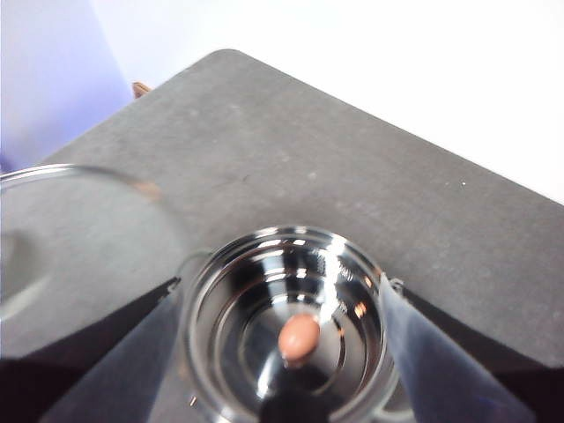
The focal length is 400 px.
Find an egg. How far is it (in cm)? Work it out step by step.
Position in the image: (298, 338)
Edges: (298, 314), (298, 360)
Size in the image = 360 - 314 = 46 px
True size ≈ 5.1 cm
Distance from the camera = focal length * true size / size in the image = 400 * 5.1 / 46 = 44.3 cm
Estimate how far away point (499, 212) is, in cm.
63.1
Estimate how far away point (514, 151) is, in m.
0.631
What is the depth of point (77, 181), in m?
0.714
